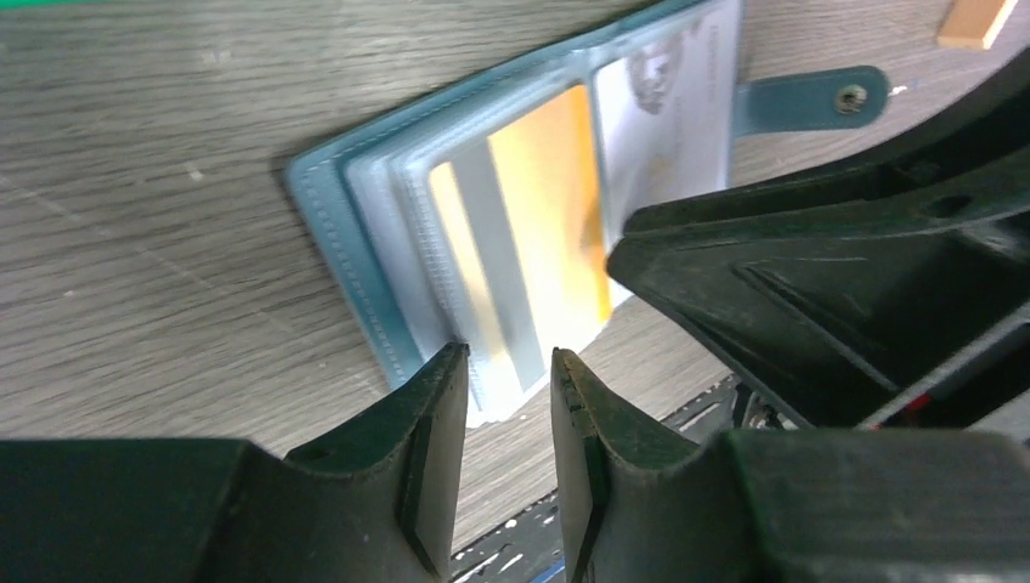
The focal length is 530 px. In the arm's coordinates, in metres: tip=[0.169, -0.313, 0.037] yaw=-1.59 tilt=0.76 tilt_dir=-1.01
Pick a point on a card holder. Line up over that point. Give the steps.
Card holder: at (467, 201)
Going straight down, the gripper lands at: (492, 347)
Error right in the image: about -0.008 m
Error up in the image: about 0.046 m
Image right, in the arm's axes = (cos(yaw), sin(yaw)) = (cos(-1.59), sin(-1.59)) = (-0.019, -1.000)
Image up, in the arm's axes = (-sin(yaw), cos(yaw)) = (1.000, -0.019)
Move = error right * image right + error up * image up = -0.008 * (-0.019, -1.000) + 0.046 * (1.000, -0.019) = (0.046, 0.007) m
Goal = tip + move = (0.169, -0.313) + (0.046, 0.007) = (0.215, -0.306) m
Distance to move = sqrt(0.046^2 + 0.007^2) = 0.047 m
Lined up before moving (within 0.02 m)? 0.047 >= 0.02, so no
